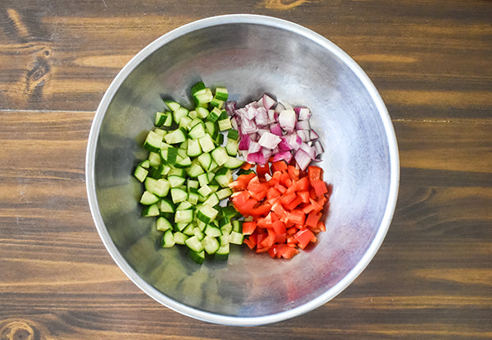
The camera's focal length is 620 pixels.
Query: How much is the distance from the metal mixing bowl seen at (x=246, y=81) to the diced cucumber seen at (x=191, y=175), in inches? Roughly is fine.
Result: Around 4 inches.
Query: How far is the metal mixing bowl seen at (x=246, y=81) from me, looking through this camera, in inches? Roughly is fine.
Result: Around 24 inches.
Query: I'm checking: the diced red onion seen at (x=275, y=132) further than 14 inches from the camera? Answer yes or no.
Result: Yes.
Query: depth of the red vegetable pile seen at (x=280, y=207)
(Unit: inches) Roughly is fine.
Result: Around 23 inches.
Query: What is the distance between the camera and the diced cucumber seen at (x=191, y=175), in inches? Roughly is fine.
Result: Around 23 inches.
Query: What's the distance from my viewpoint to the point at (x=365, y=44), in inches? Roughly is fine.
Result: Around 25 inches.
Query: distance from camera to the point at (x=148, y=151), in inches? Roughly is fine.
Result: Around 23 inches.
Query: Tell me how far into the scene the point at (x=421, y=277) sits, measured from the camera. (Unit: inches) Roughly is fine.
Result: Around 25 inches.
